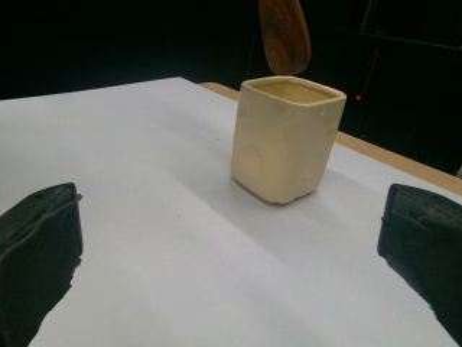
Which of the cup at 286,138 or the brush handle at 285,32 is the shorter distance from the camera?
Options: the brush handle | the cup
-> the brush handle
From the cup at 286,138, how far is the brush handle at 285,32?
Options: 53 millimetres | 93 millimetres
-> 93 millimetres
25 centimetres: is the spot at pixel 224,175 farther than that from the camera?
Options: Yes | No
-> Yes
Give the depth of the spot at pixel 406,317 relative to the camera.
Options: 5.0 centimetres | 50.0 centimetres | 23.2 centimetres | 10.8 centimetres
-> 23.2 centimetres
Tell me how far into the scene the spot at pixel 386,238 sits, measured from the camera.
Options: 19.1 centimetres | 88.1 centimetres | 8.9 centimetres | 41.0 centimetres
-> 8.9 centimetres
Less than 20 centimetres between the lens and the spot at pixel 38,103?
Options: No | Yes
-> No
